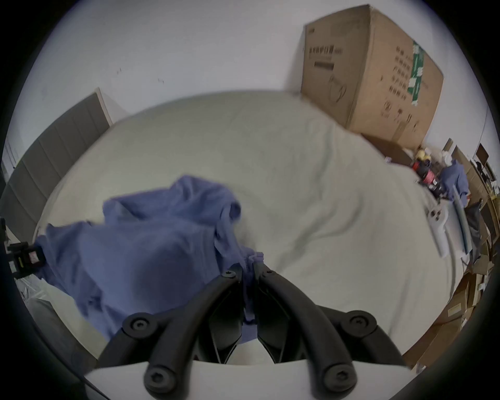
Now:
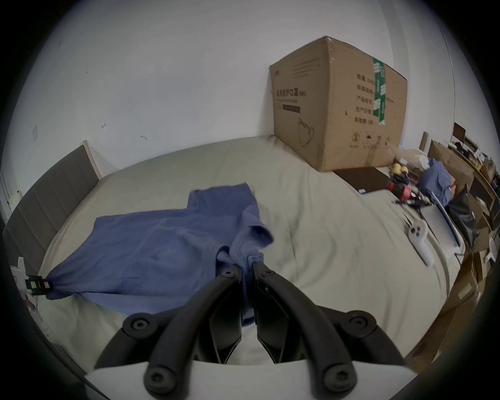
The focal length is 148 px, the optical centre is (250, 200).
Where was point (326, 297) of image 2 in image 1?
[351, 249]
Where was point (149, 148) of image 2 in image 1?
[166, 91]
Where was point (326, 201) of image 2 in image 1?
[353, 155]
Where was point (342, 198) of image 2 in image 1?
[369, 157]
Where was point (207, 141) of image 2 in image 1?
[229, 88]
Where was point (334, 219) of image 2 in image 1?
[361, 172]
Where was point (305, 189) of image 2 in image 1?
[332, 139]
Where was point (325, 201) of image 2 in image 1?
[352, 154]
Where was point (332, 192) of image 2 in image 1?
[359, 150]
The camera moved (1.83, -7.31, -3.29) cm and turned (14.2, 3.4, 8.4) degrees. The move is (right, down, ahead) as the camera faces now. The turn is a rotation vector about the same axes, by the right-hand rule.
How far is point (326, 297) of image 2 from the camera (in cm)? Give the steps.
Same point in image 1: (351, 249)
Lens distortion: too large to triangulate
Depth ≈ 19.3 cm
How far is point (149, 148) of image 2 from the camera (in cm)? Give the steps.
Same point in image 1: (166, 91)
Lens distortion: too large to triangulate
Depth ≈ 87.2 cm
